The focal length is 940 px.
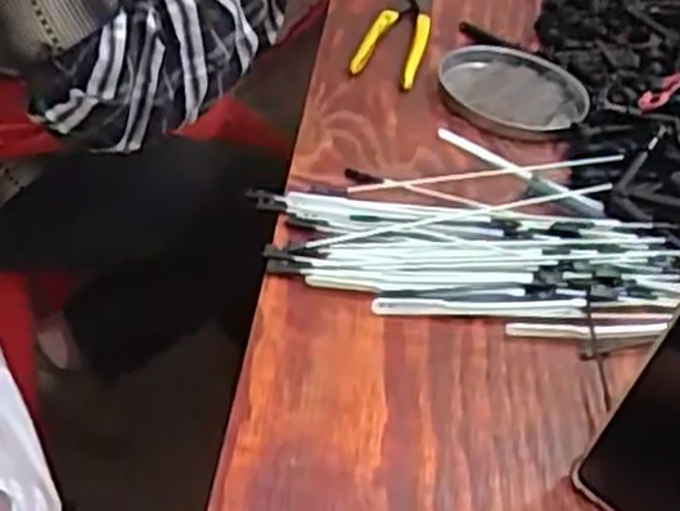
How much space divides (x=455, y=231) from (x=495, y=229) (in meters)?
0.029

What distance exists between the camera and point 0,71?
0.661 meters

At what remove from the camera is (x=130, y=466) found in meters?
1.219

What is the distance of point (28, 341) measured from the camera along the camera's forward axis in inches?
41.98

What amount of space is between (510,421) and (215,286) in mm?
445

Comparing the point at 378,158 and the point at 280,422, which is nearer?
the point at 280,422

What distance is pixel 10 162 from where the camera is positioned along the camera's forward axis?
838 mm

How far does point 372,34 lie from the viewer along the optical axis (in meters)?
0.862

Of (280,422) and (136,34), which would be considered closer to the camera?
(280,422)

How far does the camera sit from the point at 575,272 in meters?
0.635

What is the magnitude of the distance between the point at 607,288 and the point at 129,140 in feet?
1.198

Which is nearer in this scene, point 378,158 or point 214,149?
point 378,158

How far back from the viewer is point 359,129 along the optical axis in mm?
751

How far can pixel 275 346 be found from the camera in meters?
0.559

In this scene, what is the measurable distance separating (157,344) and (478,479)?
0.632 m

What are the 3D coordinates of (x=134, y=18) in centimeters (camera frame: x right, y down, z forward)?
(-14.6, -16.8, 65.3)

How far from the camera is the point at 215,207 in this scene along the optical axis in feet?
3.080

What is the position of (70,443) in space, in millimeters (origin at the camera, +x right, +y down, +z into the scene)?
(-355, 246, 1235)

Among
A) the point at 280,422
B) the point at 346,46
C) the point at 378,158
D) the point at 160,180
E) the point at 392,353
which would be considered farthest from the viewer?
the point at 160,180

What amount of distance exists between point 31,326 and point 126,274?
20.3cm

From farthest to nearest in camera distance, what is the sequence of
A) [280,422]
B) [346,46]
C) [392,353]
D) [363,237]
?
1. [346,46]
2. [363,237]
3. [392,353]
4. [280,422]

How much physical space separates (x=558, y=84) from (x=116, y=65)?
40.9cm

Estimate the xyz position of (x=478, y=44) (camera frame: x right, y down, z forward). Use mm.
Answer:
(131, -199, 883)
